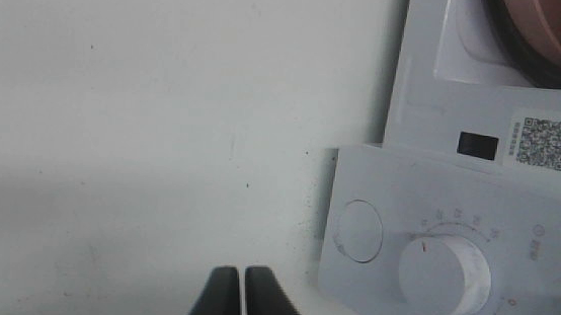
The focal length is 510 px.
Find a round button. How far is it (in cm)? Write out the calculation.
Pixel: (358, 232)
Opposite edges: (352, 260), (367, 202)
Size in the image = √((367 − 352)² + (260 − 202)²) = 60 px
True size ≈ 3.4 cm
Distance from the camera = focal length × true size ÷ size in the image = 510 × 3.4 ÷ 60 = 28.9 cm
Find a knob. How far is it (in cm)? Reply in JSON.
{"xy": [445, 279], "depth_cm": 21.7}
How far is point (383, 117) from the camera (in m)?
0.332
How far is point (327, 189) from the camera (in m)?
0.329
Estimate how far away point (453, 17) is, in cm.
28.4
